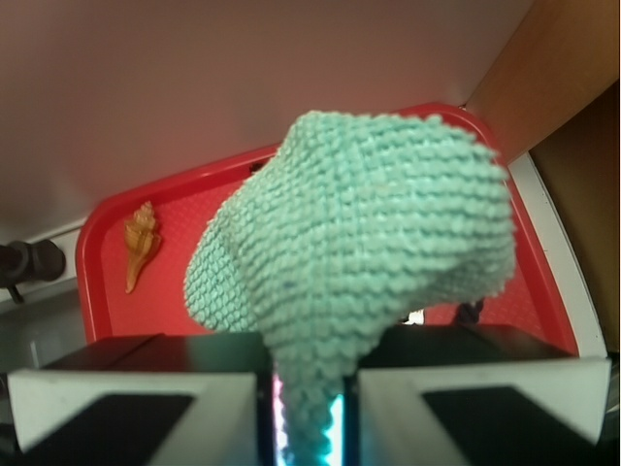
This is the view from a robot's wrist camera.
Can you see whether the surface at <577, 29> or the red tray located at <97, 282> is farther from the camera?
The red tray located at <97, 282> is further.
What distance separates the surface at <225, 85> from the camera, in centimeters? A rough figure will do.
I'd estimate 22 cm.
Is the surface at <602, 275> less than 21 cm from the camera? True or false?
False.
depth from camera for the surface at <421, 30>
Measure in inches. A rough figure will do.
8 in from the camera.
